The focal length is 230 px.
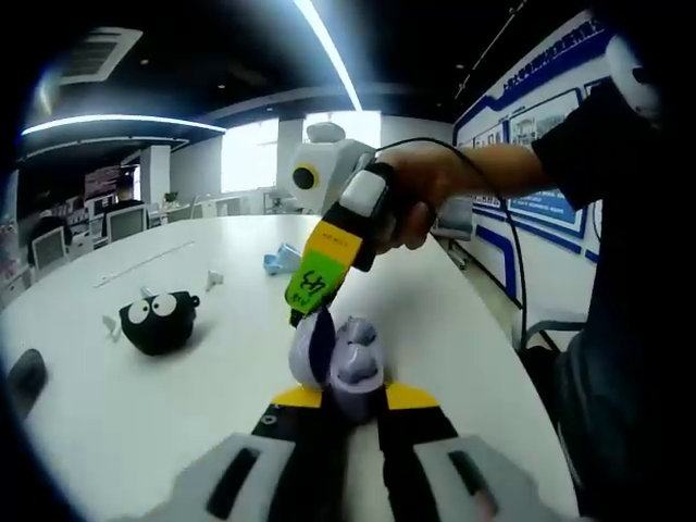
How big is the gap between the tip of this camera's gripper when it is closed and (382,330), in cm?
6.3

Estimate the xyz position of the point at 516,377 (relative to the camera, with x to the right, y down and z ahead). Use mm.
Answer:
(115, 73, 120)

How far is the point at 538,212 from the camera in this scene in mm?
1364

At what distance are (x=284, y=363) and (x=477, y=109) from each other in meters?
3.76

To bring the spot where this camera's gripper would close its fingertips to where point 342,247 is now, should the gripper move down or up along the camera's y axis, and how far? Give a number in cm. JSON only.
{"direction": "up", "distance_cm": 6.4}

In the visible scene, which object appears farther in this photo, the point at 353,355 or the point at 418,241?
the point at 418,241

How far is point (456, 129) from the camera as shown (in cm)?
344.9

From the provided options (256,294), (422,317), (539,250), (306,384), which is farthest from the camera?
(539,250)

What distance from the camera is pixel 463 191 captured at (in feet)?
0.74

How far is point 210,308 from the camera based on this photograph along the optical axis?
0.638ft

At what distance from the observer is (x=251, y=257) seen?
1.132 ft

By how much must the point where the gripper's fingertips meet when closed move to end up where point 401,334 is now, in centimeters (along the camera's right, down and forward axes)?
(4.1, -0.3, 5.1)

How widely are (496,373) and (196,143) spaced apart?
6994mm

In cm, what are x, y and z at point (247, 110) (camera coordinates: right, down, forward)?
(-225.3, -348.7, 354.1)

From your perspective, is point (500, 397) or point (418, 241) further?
point (418, 241)

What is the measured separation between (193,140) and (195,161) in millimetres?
652

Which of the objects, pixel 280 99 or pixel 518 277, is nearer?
pixel 518 277

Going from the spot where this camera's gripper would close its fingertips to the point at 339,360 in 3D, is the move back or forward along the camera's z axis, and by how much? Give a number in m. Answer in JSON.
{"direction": "back", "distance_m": 0.025}

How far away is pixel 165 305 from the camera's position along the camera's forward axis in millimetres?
128

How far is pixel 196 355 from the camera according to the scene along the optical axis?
0.13 metres

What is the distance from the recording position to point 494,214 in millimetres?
2230

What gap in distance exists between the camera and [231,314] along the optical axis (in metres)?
0.19

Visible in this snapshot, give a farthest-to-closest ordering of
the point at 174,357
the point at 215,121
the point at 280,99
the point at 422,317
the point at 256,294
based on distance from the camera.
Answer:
the point at 215,121 > the point at 280,99 > the point at 256,294 > the point at 422,317 > the point at 174,357

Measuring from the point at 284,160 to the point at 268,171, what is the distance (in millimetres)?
470

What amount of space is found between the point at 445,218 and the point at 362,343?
10.050 ft

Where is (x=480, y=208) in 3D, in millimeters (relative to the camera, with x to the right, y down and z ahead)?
(1685, -891, 2640)

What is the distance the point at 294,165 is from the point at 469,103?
4066 millimetres
